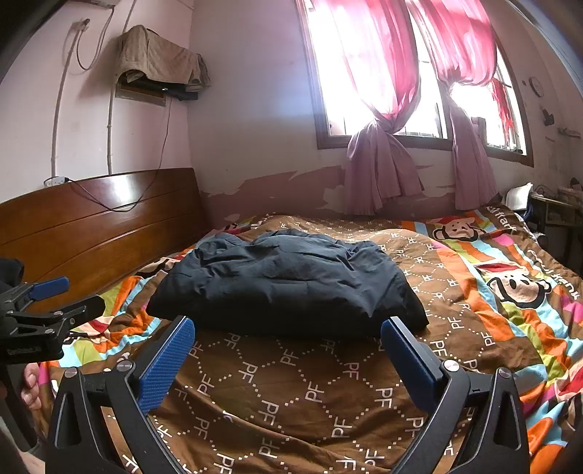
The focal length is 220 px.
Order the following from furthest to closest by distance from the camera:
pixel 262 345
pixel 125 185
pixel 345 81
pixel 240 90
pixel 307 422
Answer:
pixel 240 90 → pixel 345 81 → pixel 125 185 → pixel 262 345 → pixel 307 422

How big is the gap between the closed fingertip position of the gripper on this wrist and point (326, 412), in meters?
0.231

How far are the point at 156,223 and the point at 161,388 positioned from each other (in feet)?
3.869

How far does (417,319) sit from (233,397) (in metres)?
0.320

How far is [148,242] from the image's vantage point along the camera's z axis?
3.203 ft

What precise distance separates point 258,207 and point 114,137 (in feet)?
3.329

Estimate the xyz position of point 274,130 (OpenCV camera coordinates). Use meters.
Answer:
(-0.083, -0.775, 1.255)

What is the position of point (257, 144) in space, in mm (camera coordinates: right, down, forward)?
(-192, -697, 1309)

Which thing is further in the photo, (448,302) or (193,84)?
(193,84)

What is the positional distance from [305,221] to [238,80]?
1097mm

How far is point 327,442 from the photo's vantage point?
8.57 inches

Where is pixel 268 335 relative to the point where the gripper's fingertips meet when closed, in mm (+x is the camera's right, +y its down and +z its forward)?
(-34, 104, 237)

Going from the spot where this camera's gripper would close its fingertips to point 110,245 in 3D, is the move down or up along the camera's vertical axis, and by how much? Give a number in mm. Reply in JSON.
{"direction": "up", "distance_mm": 70}

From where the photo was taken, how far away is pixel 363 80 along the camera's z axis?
0.962m

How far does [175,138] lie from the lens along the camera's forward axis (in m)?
1.222

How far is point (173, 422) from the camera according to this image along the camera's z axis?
239 mm

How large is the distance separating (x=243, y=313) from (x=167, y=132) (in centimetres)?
136.9

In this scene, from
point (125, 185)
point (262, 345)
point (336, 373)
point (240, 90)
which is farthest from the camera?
point (240, 90)

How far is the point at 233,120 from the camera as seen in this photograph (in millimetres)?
1277

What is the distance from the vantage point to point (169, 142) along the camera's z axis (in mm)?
1167

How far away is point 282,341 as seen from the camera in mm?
369

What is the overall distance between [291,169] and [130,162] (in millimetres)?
959

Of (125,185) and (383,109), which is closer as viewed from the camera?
(125,185)

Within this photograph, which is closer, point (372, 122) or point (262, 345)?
point (262, 345)

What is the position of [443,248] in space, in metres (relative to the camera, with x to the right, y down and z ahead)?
(0.475, -0.016, 0.562)

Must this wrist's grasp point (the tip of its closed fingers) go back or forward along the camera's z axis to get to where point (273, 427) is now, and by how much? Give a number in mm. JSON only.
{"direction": "forward", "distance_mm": 106}

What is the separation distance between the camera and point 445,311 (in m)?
0.341
